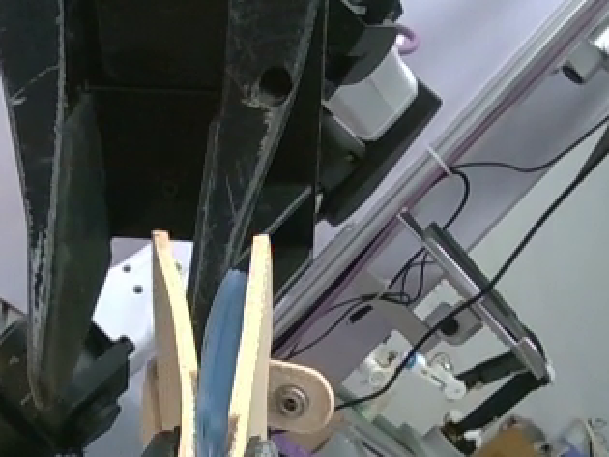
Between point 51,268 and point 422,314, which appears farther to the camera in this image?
point 422,314

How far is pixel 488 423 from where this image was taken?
5.152ft

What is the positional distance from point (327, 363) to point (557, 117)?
1.350 ft

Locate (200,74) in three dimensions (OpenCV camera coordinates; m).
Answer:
(-0.028, -0.040, 0.202)

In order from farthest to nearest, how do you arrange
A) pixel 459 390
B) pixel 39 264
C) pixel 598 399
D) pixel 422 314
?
pixel 598 399 → pixel 459 390 → pixel 422 314 → pixel 39 264

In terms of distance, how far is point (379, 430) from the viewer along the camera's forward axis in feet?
4.996

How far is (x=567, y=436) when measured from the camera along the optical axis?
2867 mm

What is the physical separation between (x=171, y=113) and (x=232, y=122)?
0.109 feet

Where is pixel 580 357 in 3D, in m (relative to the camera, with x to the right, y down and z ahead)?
(0.988, 0.465, 2.721)

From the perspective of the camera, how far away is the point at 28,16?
0.182 meters

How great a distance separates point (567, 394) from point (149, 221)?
2.814 meters

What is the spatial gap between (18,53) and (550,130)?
29.66 inches

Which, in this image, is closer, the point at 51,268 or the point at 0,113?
the point at 51,268

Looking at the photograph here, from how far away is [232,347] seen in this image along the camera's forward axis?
136mm

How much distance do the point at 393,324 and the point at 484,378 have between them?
691mm

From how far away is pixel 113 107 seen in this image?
0.205m

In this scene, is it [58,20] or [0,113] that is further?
[0,113]

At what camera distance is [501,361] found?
1.539 metres

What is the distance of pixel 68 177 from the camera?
181 millimetres

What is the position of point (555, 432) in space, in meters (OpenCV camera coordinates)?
(0.951, 0.774, 2.832)

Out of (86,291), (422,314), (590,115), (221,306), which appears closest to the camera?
(221,306)

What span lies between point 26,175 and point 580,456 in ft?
9.832

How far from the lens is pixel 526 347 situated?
71.2 centimetres
